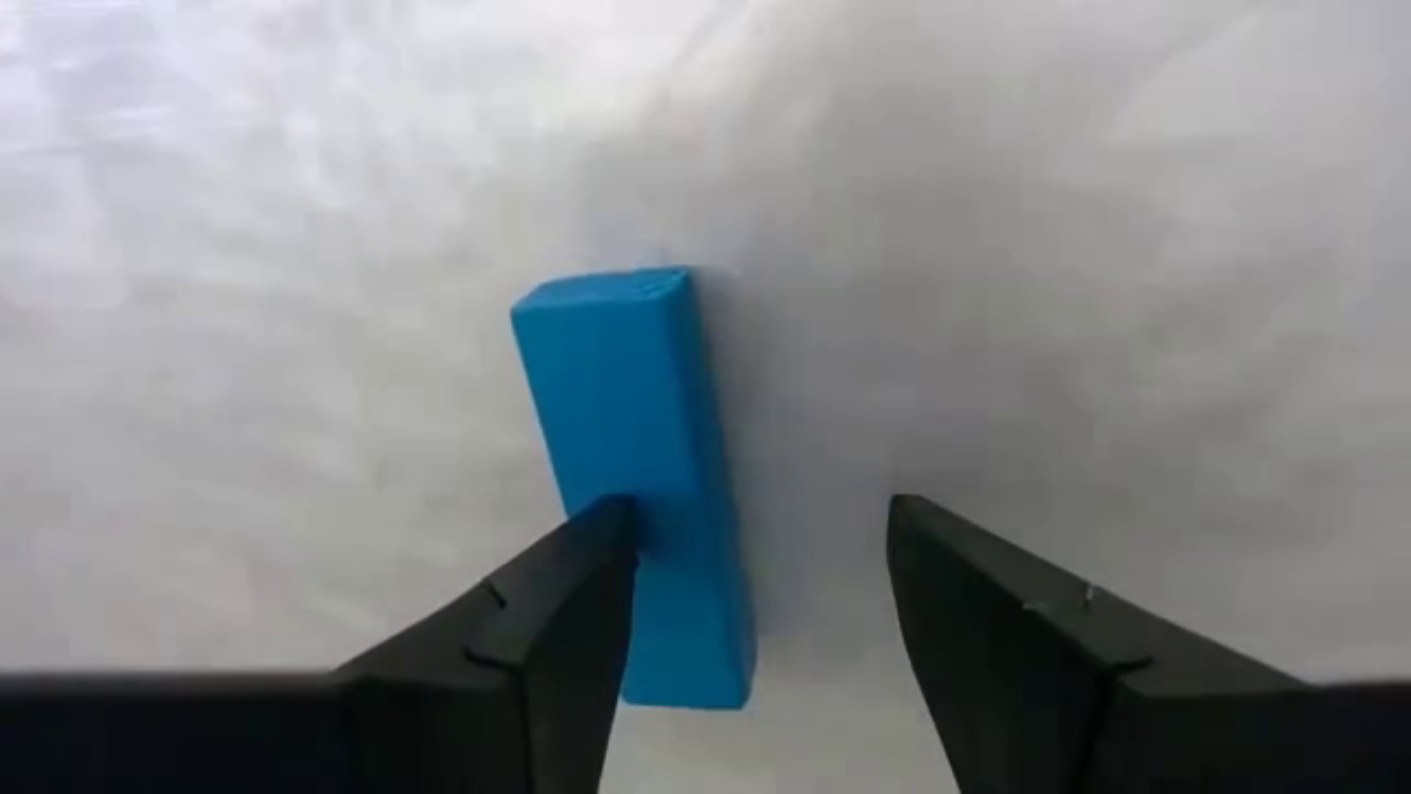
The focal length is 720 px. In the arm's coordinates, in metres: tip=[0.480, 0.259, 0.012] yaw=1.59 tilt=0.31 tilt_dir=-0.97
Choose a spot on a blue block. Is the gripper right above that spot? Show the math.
Blue block: at (605, 323)
Spot straight below the gripper: (779, 497)
Error right in the picture ≈ -0.022 m
Error up in the picture ≈ 0.033 m
Picture right, in the arm's axes = (cos(yaw), sin(yaw)) = (cos(1.59), sin(1.59)) = (-0.019, 1.000)
Picture up, in the arm's axes = (-sin(yaw), cos(yaw)) = (-1.000, -0.019)
Move = error right × picture right + error up × picture up = -0.022 × (-0.019, 1.000) + 0.033 × (-1.000, -0.019) = (-0.033, -0.023) m
Target = tip + move = (0.480, 0.259) + (-0.033, -0.023) = (0.447, 0.236) m
Distance to move = √((-0.033)² + (-0.023)²) = 0.040 m
Lined up (within 0.02 m)? 0.040 ≥ 0.02, so no
